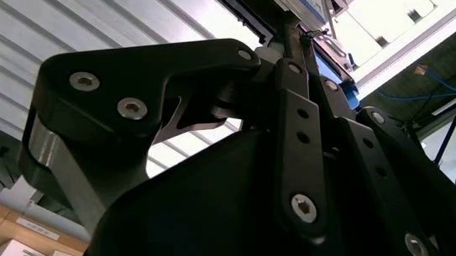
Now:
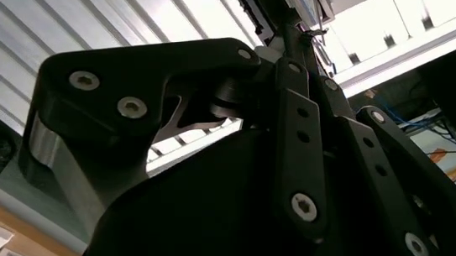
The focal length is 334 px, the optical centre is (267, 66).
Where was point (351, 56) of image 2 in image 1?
[378, 40]
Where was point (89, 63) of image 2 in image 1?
on the gripper
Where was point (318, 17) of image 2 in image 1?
[327, 10]
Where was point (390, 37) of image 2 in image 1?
[414, 11]
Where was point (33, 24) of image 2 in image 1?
hidden
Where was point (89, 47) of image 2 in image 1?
hidden
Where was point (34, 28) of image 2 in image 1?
hidden
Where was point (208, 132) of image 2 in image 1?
hidden
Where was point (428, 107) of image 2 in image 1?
out of view
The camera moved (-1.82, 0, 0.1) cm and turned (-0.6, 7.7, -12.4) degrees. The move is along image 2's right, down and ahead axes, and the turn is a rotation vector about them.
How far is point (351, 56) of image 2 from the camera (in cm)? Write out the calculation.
In image 1: (378, 40)
Lens distortion: small
With the camera's turn undone = (378, 40) rotated by (0.6, -7.7, 12.4) degrees = (334, 56)
Parallax in x = 334 - 351 = -17 px
Pixels from centre = 334 - 267 = 67 px
Depth = (focal length · move right - pixels from centre · move ahead) / parallax = (334 · (-1.82) - 67 · 0.1) / (-17) = (-607.88 - 6.7) / (-17) = -614.58 / (-17) = 36.2 cm
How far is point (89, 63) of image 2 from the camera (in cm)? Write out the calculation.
In image 1: it moves with the camera, so can't triangulate
Estimated depth ≈ 8.0 cm
